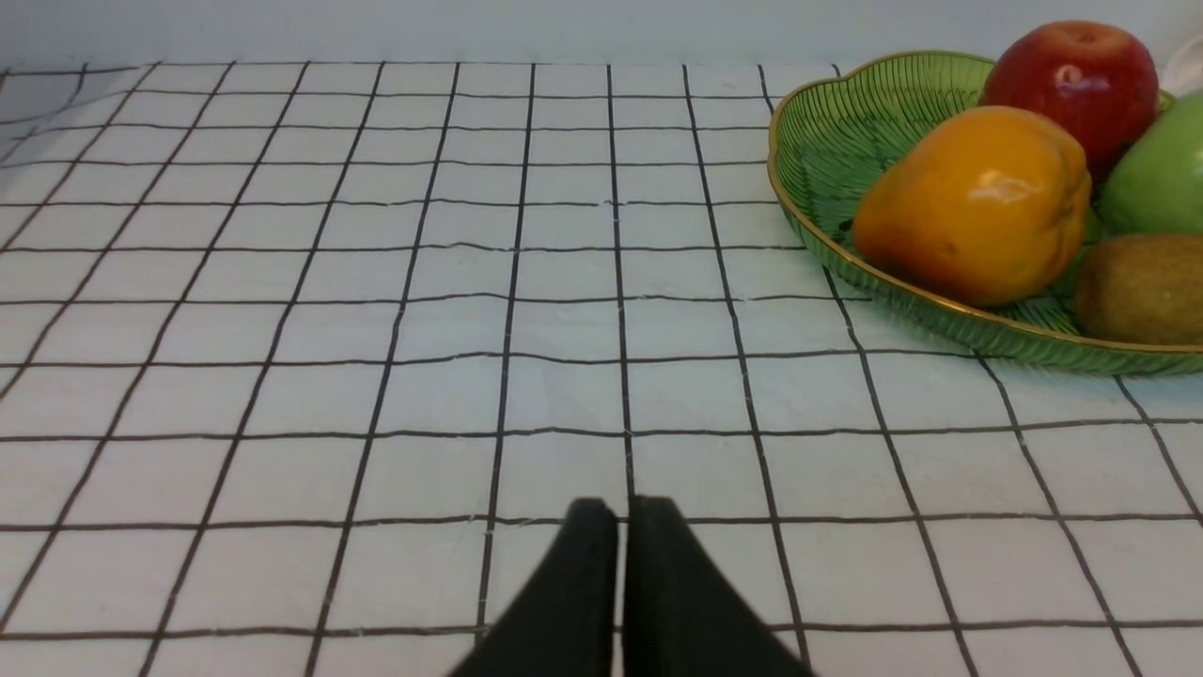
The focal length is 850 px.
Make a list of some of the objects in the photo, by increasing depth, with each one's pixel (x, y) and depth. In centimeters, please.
- orange fruit: [991, 206]; 32.2 cm
- brown potato: [1139, 288]; 33.2 cm
- green fruit: [1157, 185]; 35.9 cm
- red apple: [1098, 81]; 39.7 cm
- green basket: [830, 140]; 44.4 cm

